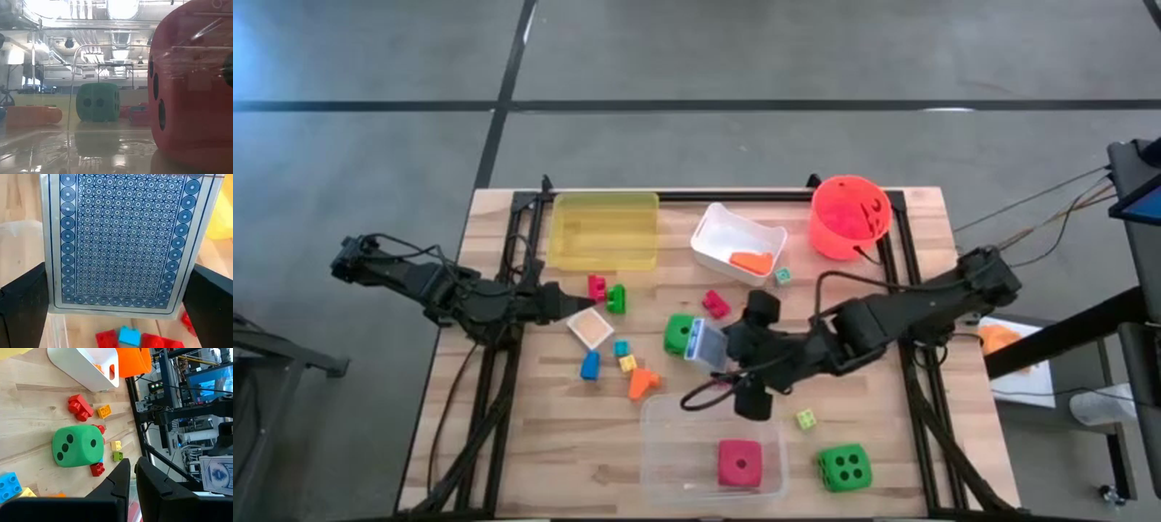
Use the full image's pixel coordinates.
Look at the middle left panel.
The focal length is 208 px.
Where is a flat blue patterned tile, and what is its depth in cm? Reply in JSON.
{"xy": [129, 219], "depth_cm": 7.9}
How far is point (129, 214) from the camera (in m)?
0.078
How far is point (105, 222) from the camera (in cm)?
8.0
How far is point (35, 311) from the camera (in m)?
0.081
